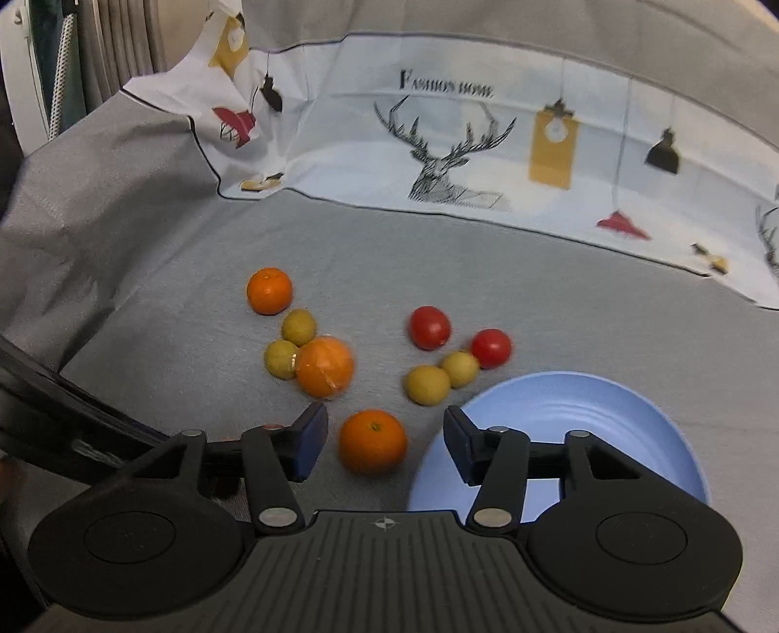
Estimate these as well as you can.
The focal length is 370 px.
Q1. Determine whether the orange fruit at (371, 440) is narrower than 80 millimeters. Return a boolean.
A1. true

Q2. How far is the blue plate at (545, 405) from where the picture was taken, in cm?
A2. 22.2 centimeters

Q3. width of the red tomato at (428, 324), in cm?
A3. 3.1 centimeters

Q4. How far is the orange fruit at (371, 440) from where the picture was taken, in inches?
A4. 7.7 inches

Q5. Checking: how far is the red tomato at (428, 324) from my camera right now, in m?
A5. 0.269 meters

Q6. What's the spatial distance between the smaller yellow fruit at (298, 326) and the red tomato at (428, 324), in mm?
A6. 95 millimeters

